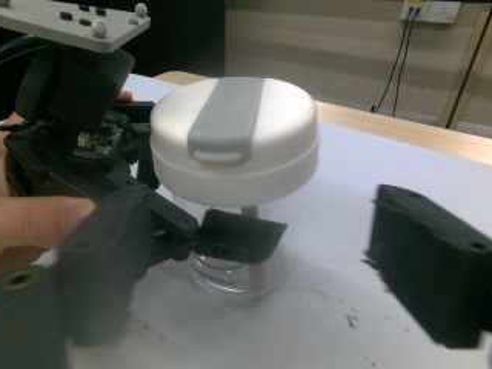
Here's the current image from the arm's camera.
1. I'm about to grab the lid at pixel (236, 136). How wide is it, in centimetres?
7.3 cm
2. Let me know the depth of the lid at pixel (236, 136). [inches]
5.0 in
